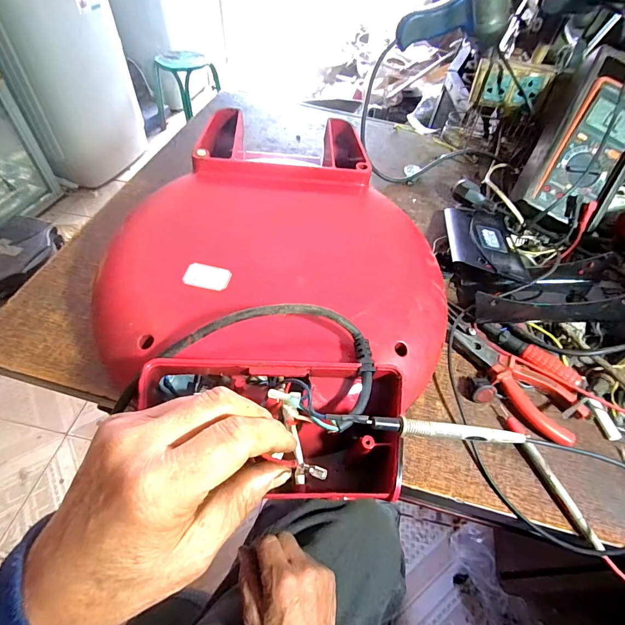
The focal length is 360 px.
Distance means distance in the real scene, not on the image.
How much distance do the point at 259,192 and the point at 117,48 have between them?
1875 millimetres

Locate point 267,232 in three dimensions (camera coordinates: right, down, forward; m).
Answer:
(-0.045, -0.080, 0.362)

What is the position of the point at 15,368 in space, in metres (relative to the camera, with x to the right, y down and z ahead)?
(-0.259, 0.048, 0.316)

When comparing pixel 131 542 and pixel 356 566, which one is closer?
pixel 131 542

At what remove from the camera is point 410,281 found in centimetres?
33.7

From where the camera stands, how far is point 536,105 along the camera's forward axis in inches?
20.77

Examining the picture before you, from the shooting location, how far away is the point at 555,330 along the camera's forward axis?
1.325 feet

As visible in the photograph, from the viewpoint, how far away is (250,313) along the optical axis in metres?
0.26

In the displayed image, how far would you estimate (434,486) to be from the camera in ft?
0.97

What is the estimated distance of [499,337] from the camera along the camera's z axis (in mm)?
380

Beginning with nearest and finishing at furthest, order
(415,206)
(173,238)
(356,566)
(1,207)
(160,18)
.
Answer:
1. (173,238)
2. (356,566)
3. (415,206)
4. (1,207)
5. (160,18)

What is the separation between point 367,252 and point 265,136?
1.147 ft

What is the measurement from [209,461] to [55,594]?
0.09m

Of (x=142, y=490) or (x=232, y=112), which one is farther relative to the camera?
(x=232, y=112)

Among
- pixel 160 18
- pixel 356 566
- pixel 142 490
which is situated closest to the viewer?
pixel 142 490

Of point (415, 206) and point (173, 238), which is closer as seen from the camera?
point (173, 238)

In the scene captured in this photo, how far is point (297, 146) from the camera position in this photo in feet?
1.92

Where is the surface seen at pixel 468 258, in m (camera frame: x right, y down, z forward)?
(0.174, -0.061, 0.406)

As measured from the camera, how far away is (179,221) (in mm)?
349

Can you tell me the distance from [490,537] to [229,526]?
94.9 cm

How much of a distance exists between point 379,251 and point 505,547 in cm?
88.8

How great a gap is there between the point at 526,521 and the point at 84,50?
2.12 m

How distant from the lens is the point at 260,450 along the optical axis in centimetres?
18.0
